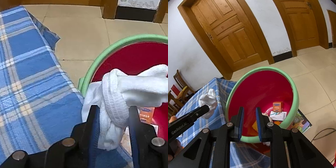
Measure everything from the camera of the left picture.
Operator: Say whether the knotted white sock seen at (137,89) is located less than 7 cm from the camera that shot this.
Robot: Nope
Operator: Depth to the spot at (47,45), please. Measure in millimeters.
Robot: The camera is 250 mm from the spot at (47,45).
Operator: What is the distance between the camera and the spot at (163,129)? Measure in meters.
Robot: 0.402 m or so.
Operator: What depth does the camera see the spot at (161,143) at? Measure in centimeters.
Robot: Looks like 6.9 cm.
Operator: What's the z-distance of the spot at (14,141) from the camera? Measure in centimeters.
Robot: Somewhere near 15.7 cm.
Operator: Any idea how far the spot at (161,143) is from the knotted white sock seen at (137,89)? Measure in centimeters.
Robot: Close to 4.5 cm.
